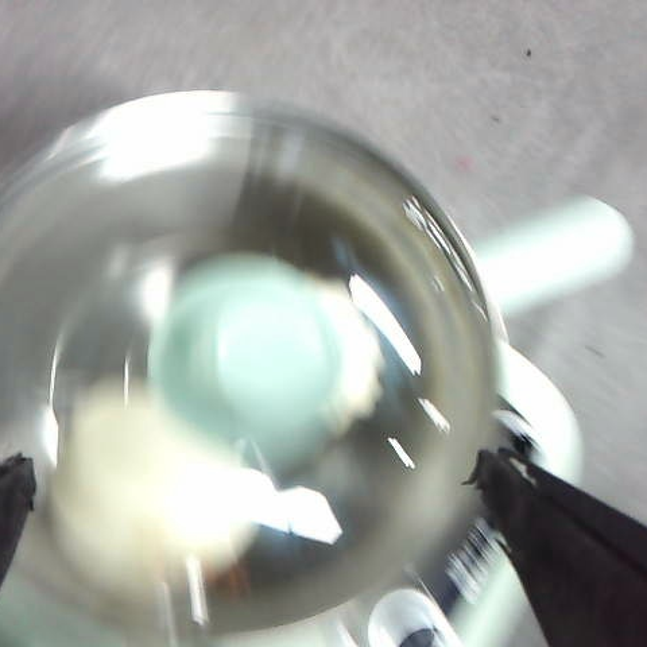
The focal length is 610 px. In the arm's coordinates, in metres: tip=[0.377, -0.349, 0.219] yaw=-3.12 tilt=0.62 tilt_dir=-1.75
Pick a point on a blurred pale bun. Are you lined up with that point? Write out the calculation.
Blurred pale bun: pixel (136, 499)
Spot straight below the gripper: (234, 473)
Gap right in the picture ≈ -0.029 m
Gap up in the picture ≈ -0.007 m
Picture right, in the arm's axes = (cos(yaw), sin(yaw)) = (cos(-3.12), sin(-3.12)) = (-1.000, -0.022)
Picture up, in the arm's axes = (-sin(yaw), cos(yaw)) = (0.022, -1.000)
Move = gap right × picture right + gap up × picture up = -0.029 × (-1.000, -0.022) + (-0.007) × (0.022, -1.000) = (0.029, 0.008) m
New position = tip + move = (0.377, -0.349) + (0.029, 0.008) = (0.406, -0.341) m
Distance to move = √(0.029² + 0.008²) = 0.030 m
Lined up (within 0.02 m)? 0.030 ≥ 0.02, so no
